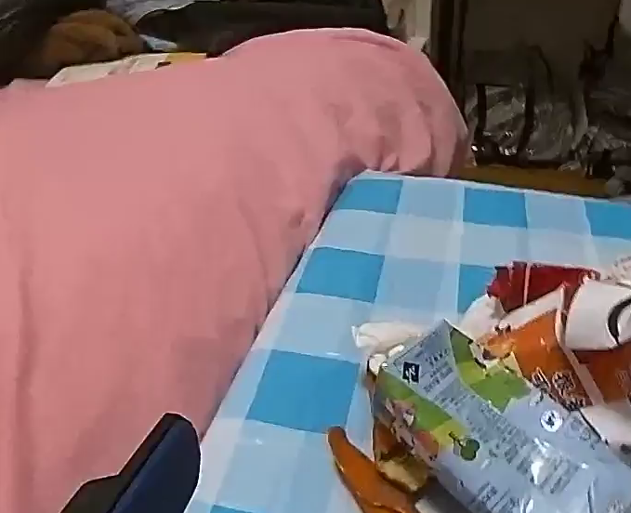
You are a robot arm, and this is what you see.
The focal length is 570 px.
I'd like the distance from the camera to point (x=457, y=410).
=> 9 inches, roughly.
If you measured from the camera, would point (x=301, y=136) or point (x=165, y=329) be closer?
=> The closer one is point (x=165, y=329).
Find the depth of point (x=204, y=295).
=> Somewhere near 15 inches.
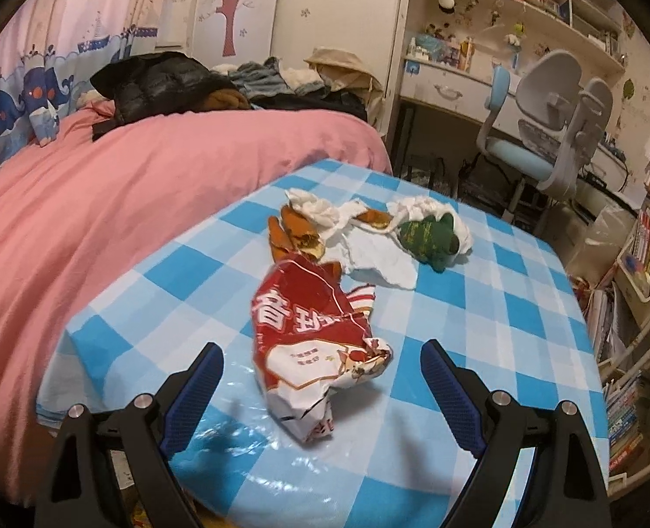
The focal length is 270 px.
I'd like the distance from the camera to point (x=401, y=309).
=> 9 inches, roughly.
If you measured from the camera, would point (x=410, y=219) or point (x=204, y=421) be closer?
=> The closer one is point (x=204, y=421).
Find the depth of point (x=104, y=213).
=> Somewhere near 8 inches.
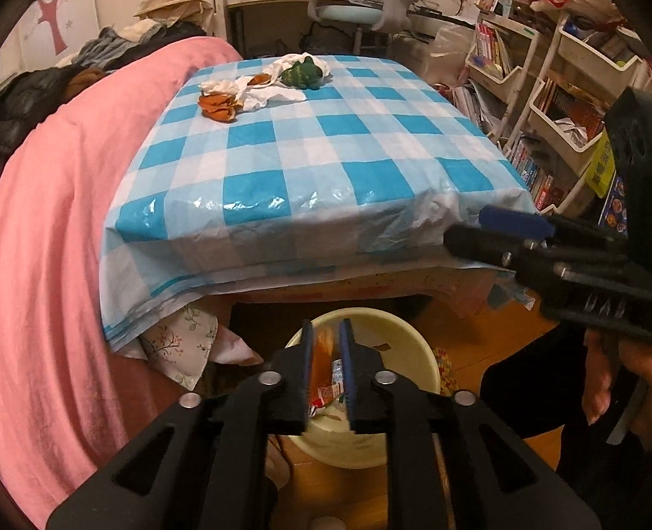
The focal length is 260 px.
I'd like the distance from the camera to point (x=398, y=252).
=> 11 inches, roughly.
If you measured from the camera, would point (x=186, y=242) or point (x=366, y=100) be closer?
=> The closer one is point (x=186, y=242).
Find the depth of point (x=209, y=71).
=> Somewhere near 16 inches.
